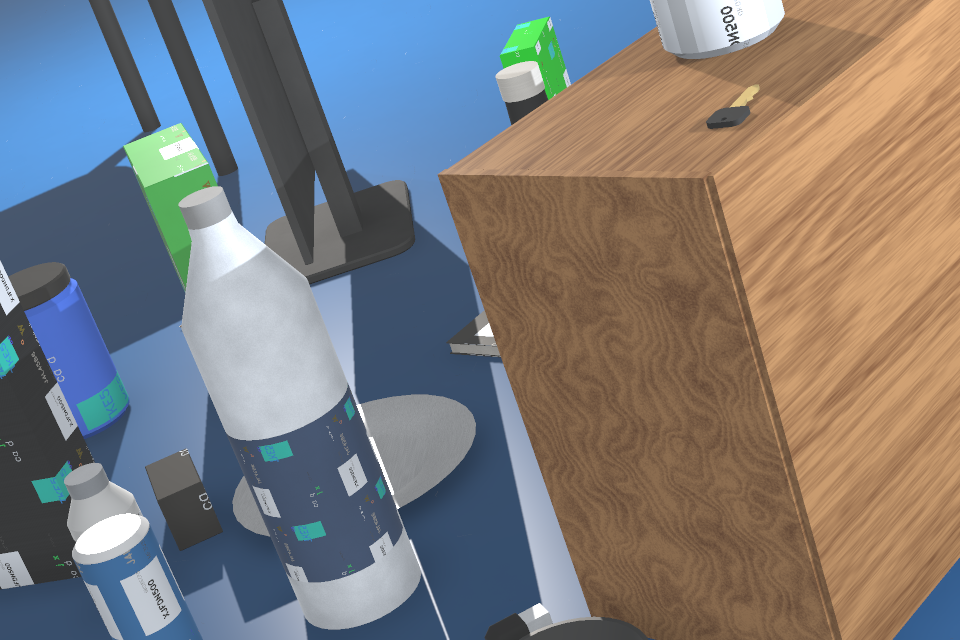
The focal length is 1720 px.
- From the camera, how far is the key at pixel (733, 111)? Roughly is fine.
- 90 centimeters
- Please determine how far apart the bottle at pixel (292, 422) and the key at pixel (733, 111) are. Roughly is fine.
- 38 centimeters
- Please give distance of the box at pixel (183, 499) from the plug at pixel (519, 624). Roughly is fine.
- 37 centimeters
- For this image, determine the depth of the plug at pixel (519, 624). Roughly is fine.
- 109 centimeters
